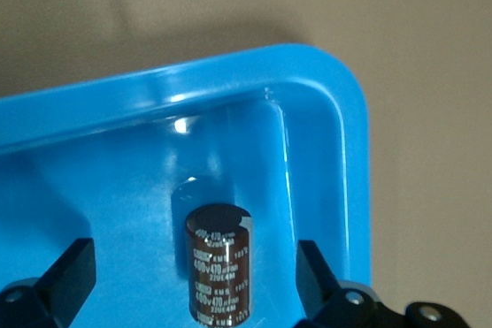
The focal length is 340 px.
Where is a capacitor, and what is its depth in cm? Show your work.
Position in the image: (219, 268)
Endpoints: (189, 266), (250, 266)
Apparent size = 250 - 189 = 61 px
Physical size: about 2.6 cm
Depth = focal length * physical size / apparent size = 340 * 2.6 / 61 = 14.5 cm
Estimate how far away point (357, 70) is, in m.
0.17
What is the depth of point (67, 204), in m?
0.14
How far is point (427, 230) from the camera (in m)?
0.21
